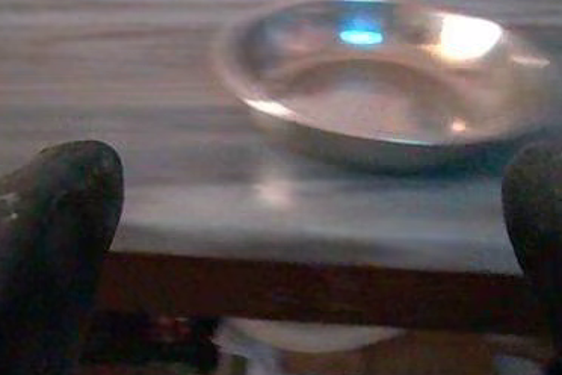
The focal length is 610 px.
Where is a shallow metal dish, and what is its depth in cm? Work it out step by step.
Pixel: (373, 83)
Opposite edges: (227, 84), (555, 84)
Size in the image = 555 − 227 = 328 px
Real size ≈ 13.8 cm
Depth = focal length × real size / size in the image = 610 × 13.8 / 328 = 25.7 cm
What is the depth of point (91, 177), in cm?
8.6
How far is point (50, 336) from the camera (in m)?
0.072
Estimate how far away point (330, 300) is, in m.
0.222
